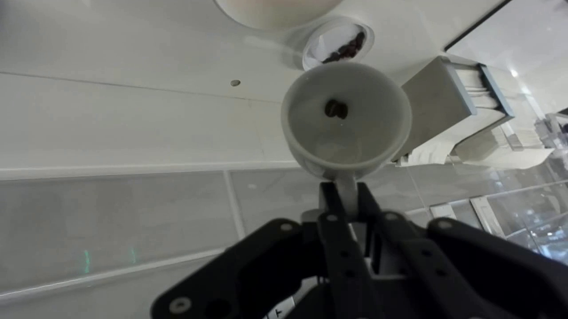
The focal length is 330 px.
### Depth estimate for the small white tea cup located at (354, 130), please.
8.0 inches

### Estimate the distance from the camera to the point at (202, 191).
16.0 inches

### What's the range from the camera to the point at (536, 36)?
21.0 inches

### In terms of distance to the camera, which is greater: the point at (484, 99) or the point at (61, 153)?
the point at (484, 99)

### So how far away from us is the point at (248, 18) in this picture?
13.0 inches

